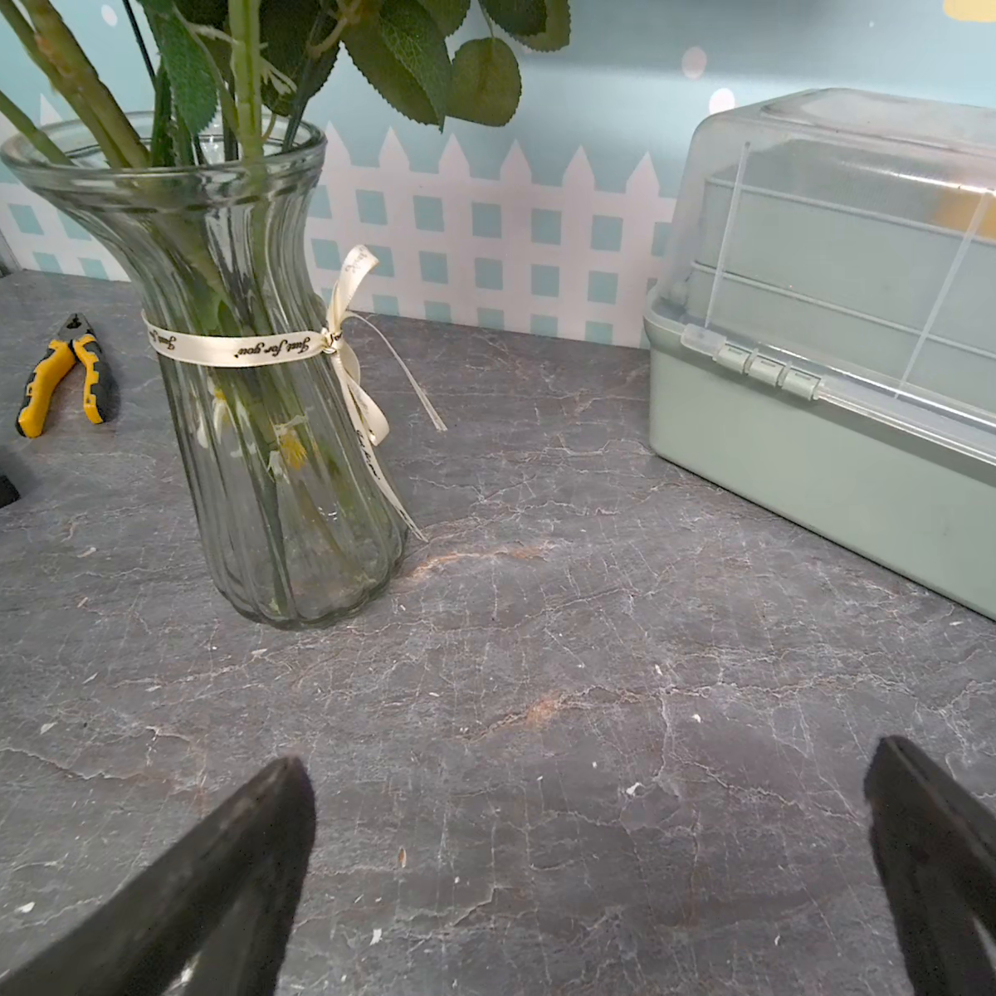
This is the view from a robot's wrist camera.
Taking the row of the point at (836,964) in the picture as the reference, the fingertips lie above it.
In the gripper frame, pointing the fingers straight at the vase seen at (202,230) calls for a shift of 13.7cm to the left and 7.4cm up.
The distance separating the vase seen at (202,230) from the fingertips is 21.8cm.
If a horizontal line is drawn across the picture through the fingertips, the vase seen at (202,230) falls above it.
